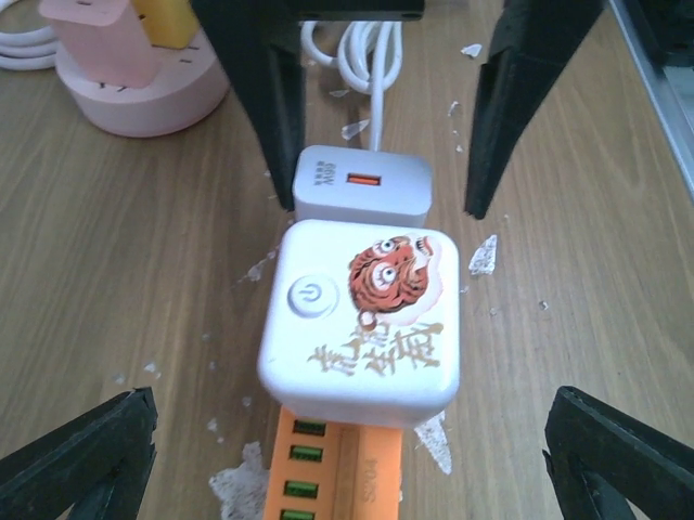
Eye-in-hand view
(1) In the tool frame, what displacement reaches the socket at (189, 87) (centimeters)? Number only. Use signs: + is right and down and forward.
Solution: -9.4, -5.9, 20.2
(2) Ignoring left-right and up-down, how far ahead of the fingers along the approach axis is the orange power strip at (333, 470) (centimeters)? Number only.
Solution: 3.8
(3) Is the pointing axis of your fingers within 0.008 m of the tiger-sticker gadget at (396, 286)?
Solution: no
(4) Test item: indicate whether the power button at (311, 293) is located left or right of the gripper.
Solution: left
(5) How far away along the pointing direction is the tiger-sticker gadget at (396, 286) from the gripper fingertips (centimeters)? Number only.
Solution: 4.0
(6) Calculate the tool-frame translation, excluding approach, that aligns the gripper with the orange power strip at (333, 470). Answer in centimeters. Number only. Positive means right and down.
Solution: -0.5, 6.6
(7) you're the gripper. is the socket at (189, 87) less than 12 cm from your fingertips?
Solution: no
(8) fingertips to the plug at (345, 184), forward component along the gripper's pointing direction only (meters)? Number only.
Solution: 0.079
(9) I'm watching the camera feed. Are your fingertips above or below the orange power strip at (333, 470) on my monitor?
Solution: above
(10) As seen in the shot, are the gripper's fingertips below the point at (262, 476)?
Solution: no
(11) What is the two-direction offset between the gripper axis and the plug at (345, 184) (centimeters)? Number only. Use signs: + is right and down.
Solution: -0.1, -3.2
